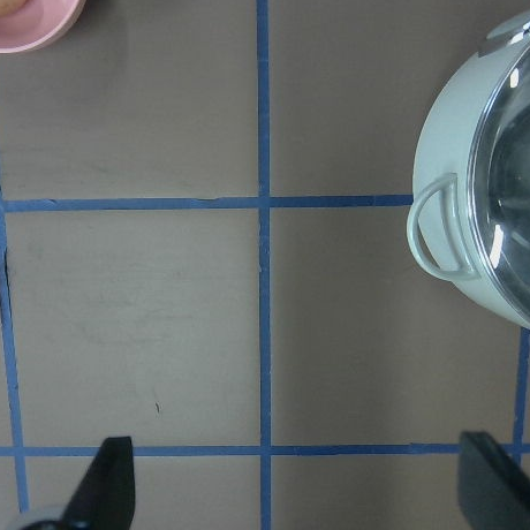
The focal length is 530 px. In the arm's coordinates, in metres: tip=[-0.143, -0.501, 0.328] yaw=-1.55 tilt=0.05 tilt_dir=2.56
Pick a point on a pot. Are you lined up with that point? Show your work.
Pot: at (448, 127)
Spot straight below the gripper: (273, 265)
Offset right in the image ≈ 0.122 m
Offset up in the image ≈ 0.113 m
Image right, in the arm's axes = (cos(yaw), sin(yaw)) = (cos(-1.55), sin(-1.55)) = (0.021, -1.000)
Image up, in the arm's axes = (-sin(yaw), cos(yaw)) = (1.000, 0.021)
Move = offset right * image right + offset up * image up = 0.122 * (0.021, -1.000) + 0.113 * (1.000, 0.021) = (0.116, -0.120) m
New position = tip + move = (-0.143, -0.501) + (0.116, -0.120) = (-0.027, -0.621) m
Distance to move = sqrt(0.116^2 + (-0.120)^2) = 0.167 m
Lined up (within 0.02 m)? 0.167 >= 0.02, so no
